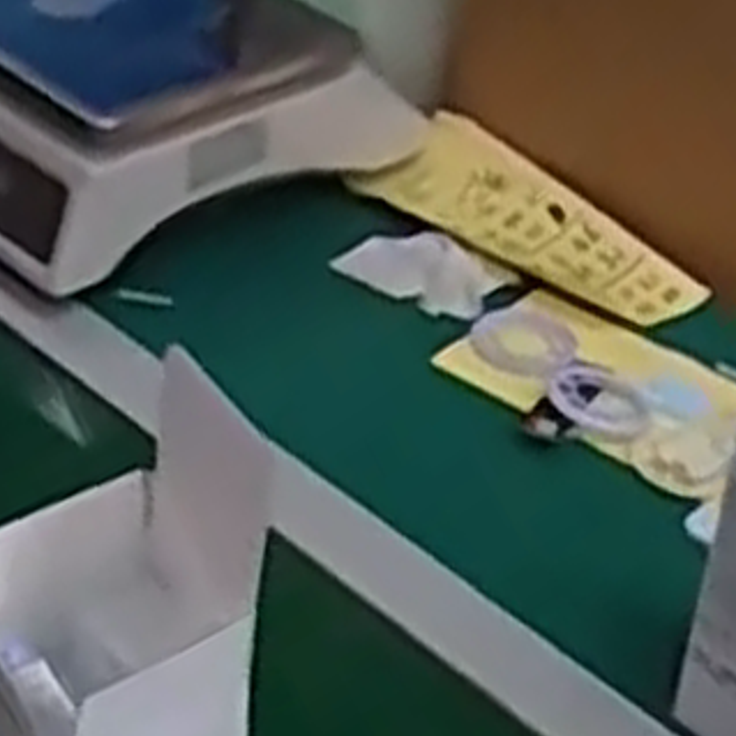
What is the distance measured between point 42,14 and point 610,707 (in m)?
0.490

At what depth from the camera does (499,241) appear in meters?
1.091

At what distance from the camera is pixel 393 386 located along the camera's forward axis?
99.1 cm

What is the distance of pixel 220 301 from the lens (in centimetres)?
104.2

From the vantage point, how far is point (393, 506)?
3.166ft

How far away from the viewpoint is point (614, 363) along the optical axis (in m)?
0.987

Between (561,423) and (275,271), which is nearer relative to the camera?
(561,423)

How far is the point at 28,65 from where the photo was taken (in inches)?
40.03

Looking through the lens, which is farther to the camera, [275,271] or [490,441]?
[275,271]

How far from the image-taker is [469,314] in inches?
40.51

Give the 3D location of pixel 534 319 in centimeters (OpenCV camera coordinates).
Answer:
(9.3, -2.7, 102.0)

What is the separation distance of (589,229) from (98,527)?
1.882ft

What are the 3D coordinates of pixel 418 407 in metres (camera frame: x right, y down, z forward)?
(0.027, 0.022, 0.981)

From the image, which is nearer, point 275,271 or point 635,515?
point 635,515

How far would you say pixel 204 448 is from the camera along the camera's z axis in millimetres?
547

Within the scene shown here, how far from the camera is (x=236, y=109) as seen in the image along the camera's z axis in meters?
0.966

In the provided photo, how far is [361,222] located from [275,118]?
11.7 cm

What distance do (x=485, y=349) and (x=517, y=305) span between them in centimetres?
6.8

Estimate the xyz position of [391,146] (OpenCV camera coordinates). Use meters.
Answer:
(0.013, -0.134, 1.099)

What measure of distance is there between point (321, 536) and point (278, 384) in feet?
0.649

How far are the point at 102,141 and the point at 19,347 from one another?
124 millimetres
